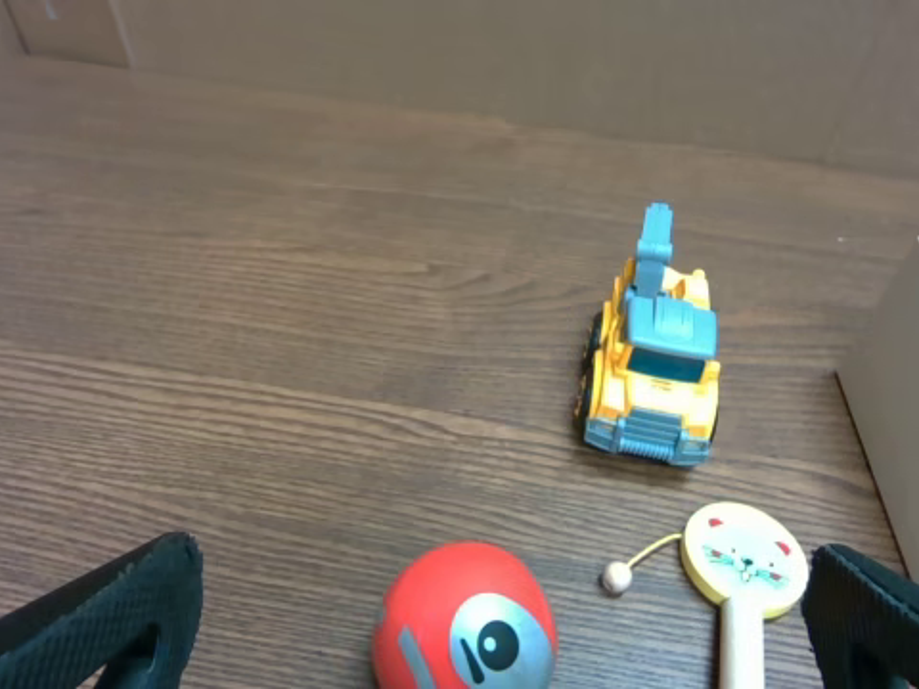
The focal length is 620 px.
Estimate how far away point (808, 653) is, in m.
0.237
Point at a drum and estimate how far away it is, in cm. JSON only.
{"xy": [743, 561], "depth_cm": 25.2}
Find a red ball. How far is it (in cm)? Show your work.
Position in the image: (464, 617)
Edges: (383, 615), (552, 615)
Size in pixels = 552 - 383 = 169 px
True size ≈ 5.1 cm
Depth = focal length × true size / size in pixels = 620 × 5.1 / 169 = 18.7 cm
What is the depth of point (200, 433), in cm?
28.5
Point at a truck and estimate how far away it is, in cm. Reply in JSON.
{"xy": [657, 364], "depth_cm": 27.0}
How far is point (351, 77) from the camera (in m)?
0.575
